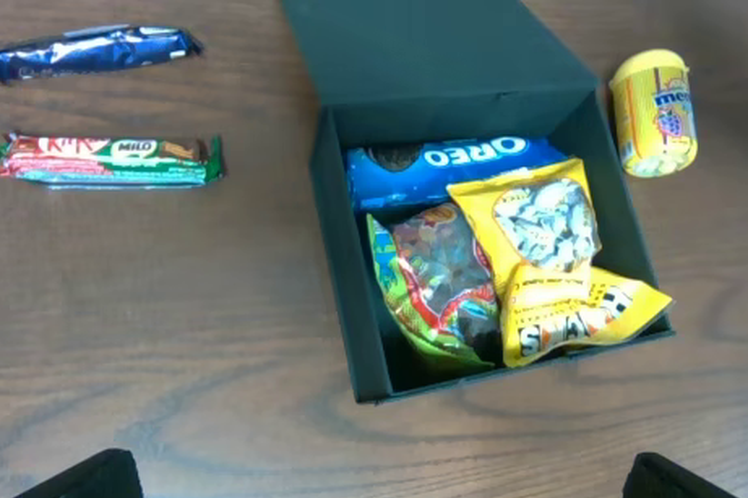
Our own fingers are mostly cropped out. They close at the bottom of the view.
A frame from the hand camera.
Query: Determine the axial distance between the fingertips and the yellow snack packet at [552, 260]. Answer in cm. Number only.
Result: 25.7
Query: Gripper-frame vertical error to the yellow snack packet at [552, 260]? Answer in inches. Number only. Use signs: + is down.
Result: 2.5
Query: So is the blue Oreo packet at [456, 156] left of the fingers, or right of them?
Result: right
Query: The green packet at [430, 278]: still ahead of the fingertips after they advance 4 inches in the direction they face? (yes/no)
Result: Yes.
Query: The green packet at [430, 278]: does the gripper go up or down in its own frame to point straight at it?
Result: down
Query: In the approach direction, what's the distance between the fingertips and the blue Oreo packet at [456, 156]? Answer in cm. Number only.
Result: 30.4
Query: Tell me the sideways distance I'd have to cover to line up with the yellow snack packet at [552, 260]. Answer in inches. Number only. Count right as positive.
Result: 4.6
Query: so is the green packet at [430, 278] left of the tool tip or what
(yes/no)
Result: No.
